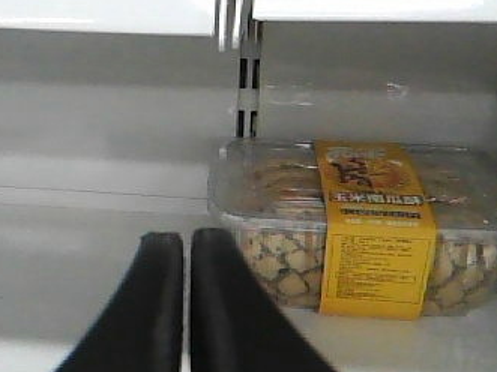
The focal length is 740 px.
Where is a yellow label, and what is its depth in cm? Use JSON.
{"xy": [371, 231], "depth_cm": 51.4}
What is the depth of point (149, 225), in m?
0.690
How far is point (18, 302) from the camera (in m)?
0.581
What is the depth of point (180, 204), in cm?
70.5
